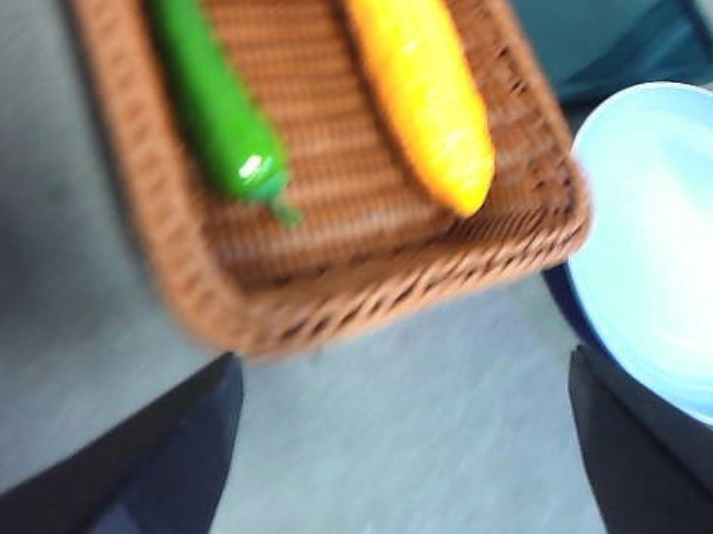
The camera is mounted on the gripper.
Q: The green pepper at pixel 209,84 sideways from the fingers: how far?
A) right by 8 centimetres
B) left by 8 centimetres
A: B
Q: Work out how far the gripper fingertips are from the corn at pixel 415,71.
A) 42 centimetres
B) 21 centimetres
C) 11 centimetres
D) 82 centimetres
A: B
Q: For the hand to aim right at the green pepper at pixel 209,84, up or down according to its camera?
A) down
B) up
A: B
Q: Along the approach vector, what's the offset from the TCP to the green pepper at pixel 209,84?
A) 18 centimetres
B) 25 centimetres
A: A
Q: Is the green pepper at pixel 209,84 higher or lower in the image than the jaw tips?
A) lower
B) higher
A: B
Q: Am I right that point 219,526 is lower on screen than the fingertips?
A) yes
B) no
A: A
